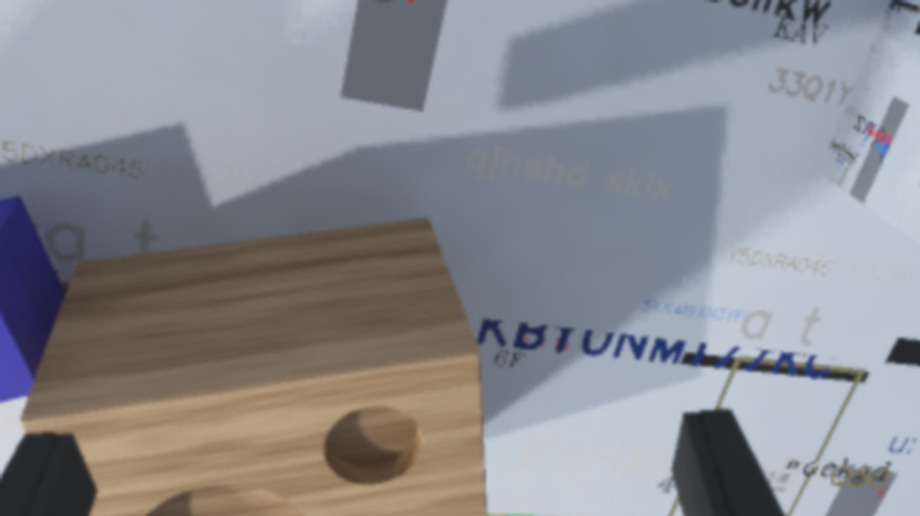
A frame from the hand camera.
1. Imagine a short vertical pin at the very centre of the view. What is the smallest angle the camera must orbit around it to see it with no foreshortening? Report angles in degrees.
61
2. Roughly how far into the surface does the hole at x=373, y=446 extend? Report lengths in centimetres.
0.6
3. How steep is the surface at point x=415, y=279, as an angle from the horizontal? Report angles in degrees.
90
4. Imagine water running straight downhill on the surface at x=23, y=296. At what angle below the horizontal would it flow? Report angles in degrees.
90
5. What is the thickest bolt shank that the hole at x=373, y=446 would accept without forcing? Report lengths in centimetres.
1.9
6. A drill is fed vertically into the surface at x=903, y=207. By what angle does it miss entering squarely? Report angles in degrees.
90
